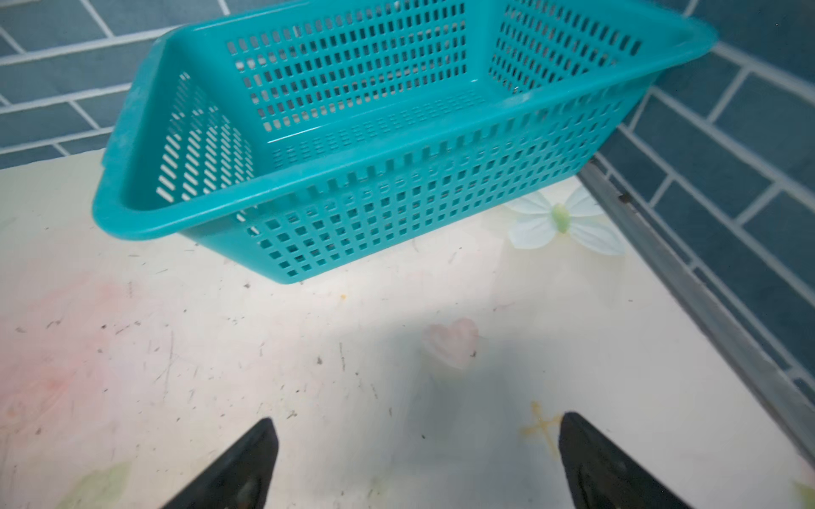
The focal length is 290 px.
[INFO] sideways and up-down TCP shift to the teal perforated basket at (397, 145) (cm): 0.7 left, 7.4 up
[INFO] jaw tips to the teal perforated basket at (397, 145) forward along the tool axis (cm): 7.8
